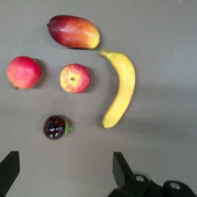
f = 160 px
**Relative to where the hand is now, is the banana at (120, 87) left or right?**
right

**Could you tell me how far to the left or right the apple at (74, 78) is from the fingers, in millimetres? Positive means right.**
8

**Ignoring left-right and up-down, how far ahead of the fingers along the approach axis is the banana at (120, 87), in millimetres?**
209

**I need the approach-axis distance from the fingertips to the apple at (74, 78). (Unit: millimetres)**
194

